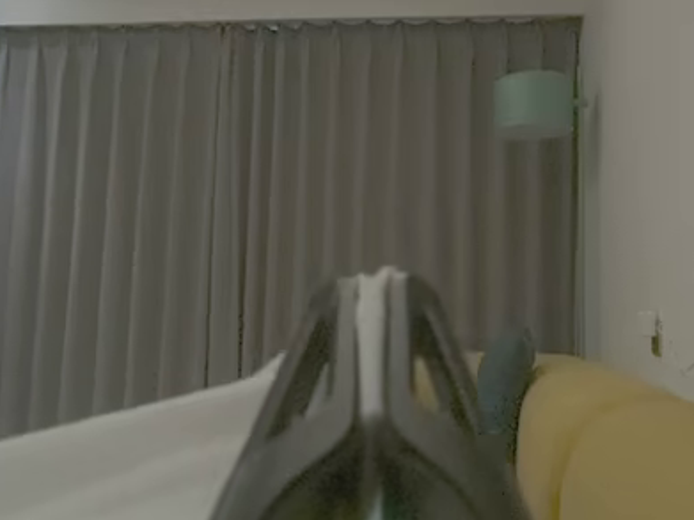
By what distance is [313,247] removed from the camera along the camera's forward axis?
3752 millimetres

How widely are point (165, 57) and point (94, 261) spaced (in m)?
0.965

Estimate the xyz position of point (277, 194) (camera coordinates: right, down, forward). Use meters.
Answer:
(-0.298, -0.285, 3.795)

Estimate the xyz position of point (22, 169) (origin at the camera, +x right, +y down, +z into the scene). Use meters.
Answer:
(-1.461, -0.409, 3.967)

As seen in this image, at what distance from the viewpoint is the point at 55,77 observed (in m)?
3.993

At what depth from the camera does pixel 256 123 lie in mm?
3842

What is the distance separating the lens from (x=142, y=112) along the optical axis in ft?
12.844

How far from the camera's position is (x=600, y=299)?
3054mm

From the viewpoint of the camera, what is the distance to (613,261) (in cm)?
277.1

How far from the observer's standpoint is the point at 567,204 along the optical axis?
360.8 centimetres

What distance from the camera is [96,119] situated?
394.2 centimetres

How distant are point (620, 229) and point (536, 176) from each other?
3.373 feet

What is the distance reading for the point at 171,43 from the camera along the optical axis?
155.03 inches

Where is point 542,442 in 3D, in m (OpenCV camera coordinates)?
(0.378, 0.354, 1.697)
